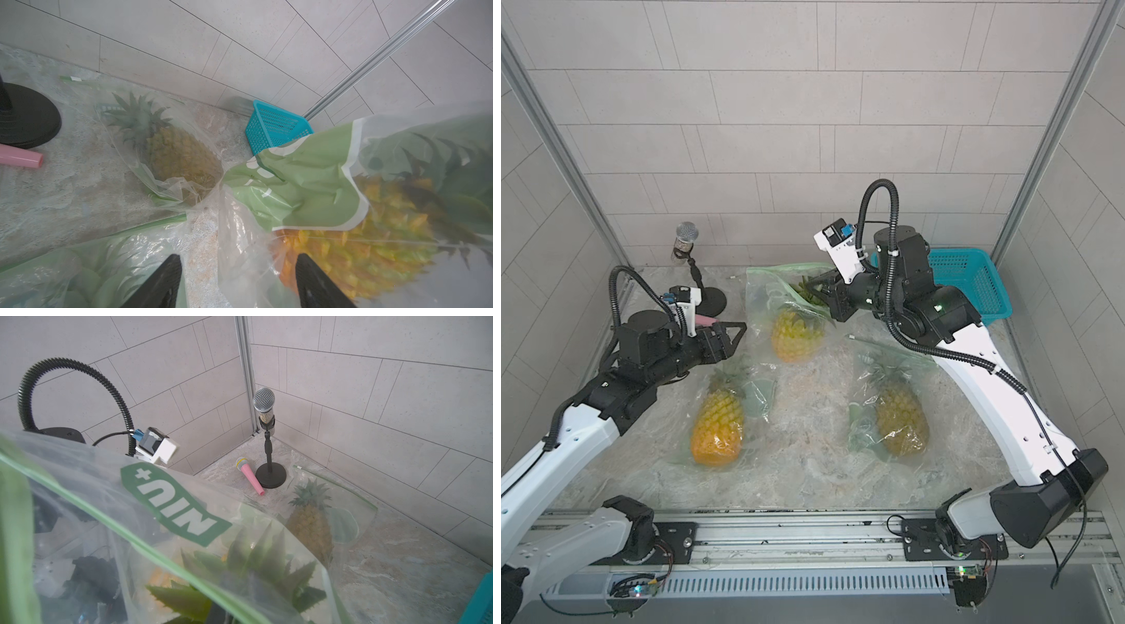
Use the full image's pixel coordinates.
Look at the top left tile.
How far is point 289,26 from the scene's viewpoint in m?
0.462

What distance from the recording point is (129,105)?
0.327 metres

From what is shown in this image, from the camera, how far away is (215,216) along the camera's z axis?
0.388m

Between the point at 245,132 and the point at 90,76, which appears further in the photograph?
the point at 245,132

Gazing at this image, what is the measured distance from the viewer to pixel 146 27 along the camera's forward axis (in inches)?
14.68

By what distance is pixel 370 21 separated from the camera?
1.663ft

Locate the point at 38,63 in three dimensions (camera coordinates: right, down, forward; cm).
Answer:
(-37.9, -17.5, 32.5)

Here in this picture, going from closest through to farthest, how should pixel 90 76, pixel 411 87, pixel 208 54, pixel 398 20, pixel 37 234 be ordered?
pixel 37 234 < pixel 90 76 < pixel 208 54 < pixel 398 20 < pixel 411 87

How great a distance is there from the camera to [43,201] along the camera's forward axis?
242 mm

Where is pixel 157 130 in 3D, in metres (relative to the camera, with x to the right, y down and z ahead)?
(-0.148, -0.052, 0.311)

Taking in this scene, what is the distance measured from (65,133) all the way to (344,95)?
2.879ft

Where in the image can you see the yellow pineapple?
(360, 253)

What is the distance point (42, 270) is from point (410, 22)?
1.008 m

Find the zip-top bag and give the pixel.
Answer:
[293, 187]

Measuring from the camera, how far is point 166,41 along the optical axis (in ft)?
1.325

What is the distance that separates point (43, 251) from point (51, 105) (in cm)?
21.7

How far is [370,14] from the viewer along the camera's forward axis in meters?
0.489

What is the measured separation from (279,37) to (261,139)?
0.881ft

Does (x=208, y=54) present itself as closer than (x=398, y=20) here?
Yes
